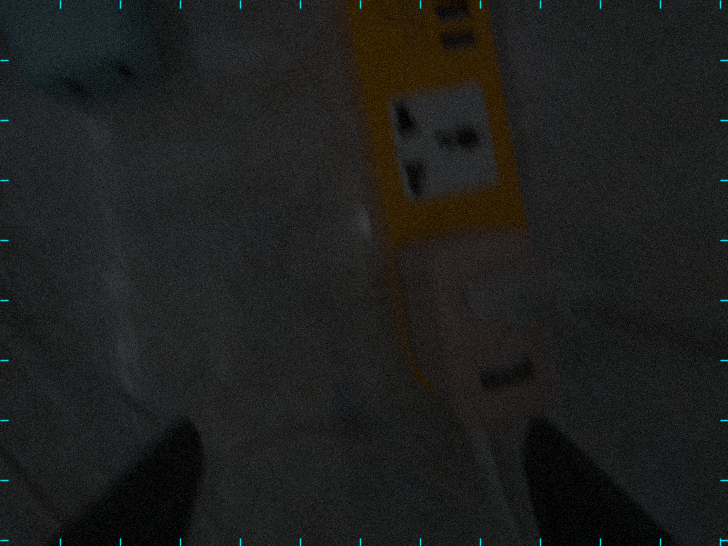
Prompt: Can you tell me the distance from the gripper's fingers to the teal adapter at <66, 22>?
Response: 0.153 meters

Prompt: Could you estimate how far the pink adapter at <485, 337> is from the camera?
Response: 0.085 meters

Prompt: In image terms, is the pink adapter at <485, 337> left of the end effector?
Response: No

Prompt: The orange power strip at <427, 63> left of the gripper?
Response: No

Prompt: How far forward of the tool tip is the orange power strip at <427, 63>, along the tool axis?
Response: 0.077 meters

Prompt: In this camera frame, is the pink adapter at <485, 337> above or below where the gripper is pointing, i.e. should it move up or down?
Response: Up

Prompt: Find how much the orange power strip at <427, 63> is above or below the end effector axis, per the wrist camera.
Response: 0.076 meters up

